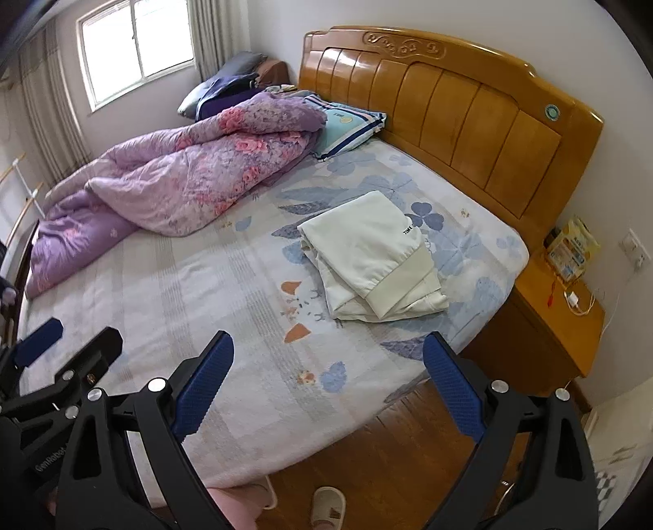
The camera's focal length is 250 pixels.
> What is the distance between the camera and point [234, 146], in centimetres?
82.3 centimeters
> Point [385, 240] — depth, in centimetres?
60.5 centimeters
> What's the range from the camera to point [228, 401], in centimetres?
45.9 centimeters
